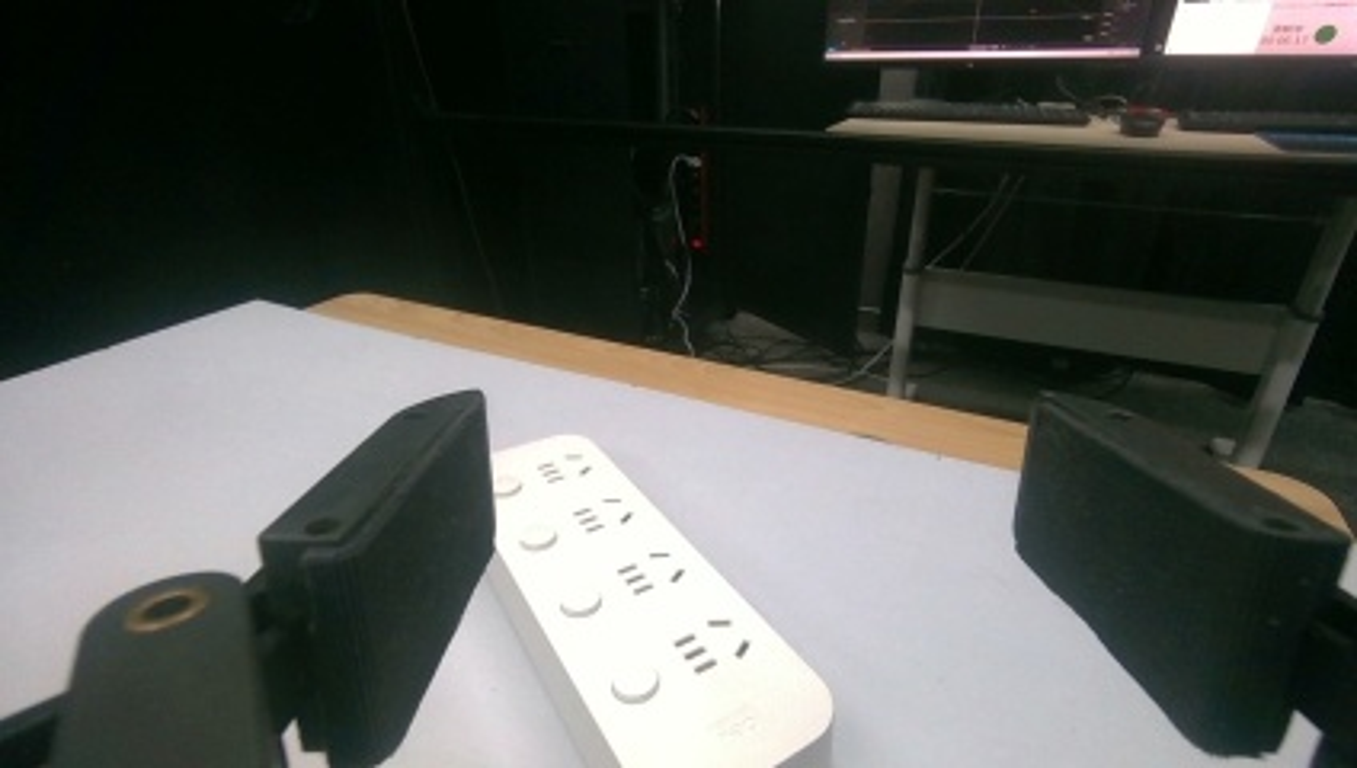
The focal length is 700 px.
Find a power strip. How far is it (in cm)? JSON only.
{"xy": [680, 686], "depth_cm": 21.9}
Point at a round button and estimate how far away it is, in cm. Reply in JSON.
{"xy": [638, 680], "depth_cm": 21.9}
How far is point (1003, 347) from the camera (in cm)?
206.1
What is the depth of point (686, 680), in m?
0.22
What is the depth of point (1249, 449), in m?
1.44
